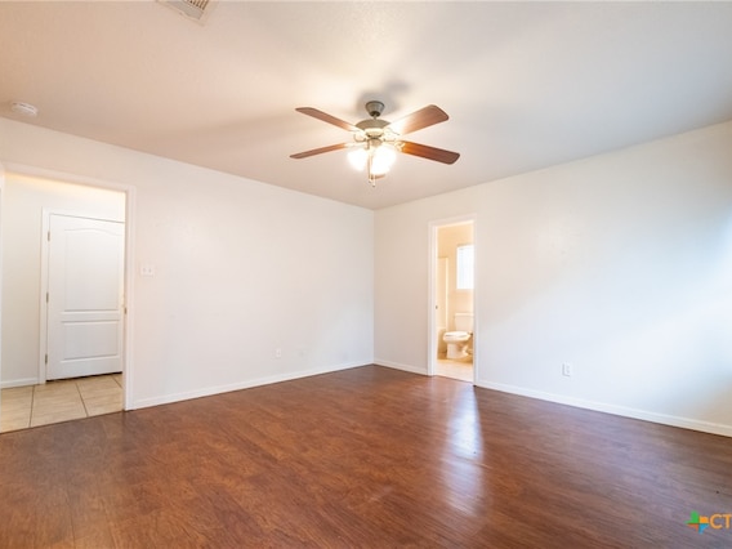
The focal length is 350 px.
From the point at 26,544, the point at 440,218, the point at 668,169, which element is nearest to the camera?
the point at 26,544

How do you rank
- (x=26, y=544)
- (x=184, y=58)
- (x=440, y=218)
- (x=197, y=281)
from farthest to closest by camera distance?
(x=440, y=218)
(x=197, y=281)
(x=184, y=58)
(x=26, y=544)

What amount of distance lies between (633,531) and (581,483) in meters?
0.42

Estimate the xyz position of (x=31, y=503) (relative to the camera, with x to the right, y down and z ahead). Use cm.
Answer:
(-184, 126, 204)

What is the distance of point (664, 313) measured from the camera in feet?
9.77

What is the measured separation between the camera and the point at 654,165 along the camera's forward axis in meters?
3.06

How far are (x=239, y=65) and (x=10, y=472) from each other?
2963mm

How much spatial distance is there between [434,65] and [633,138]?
2173 millimetres

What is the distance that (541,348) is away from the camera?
12.4 ft

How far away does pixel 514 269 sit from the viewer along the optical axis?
402cm

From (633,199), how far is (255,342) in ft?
14.3

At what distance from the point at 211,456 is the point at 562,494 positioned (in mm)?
2294

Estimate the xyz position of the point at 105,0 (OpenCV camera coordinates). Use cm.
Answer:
(-124, -131, 175)

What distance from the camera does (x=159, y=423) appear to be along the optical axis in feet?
10.5

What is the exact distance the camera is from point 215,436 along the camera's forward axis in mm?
2906

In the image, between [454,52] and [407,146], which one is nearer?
[454,52]

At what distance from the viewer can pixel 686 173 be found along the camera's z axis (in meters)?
2.90

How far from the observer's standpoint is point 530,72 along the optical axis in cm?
213

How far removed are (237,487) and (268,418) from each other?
3.84 ft

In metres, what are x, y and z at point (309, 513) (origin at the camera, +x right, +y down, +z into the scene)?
(-0.29, 1.26, 1.87)

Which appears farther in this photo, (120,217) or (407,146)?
(120,217)

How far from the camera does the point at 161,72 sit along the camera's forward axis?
230 centimetres

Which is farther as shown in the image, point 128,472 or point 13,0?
point 128,472
